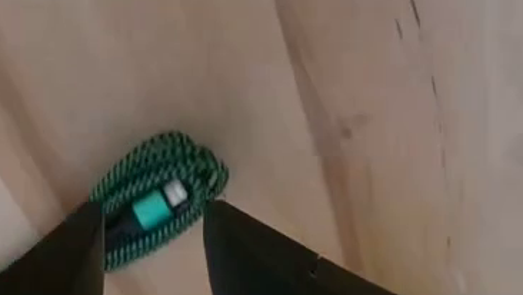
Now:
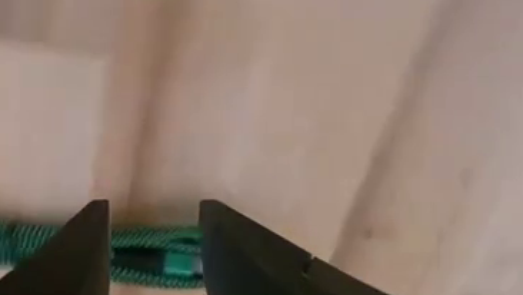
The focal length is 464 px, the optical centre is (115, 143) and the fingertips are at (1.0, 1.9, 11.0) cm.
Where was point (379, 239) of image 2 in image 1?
[360, 131]
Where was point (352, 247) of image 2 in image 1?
[340, 157]
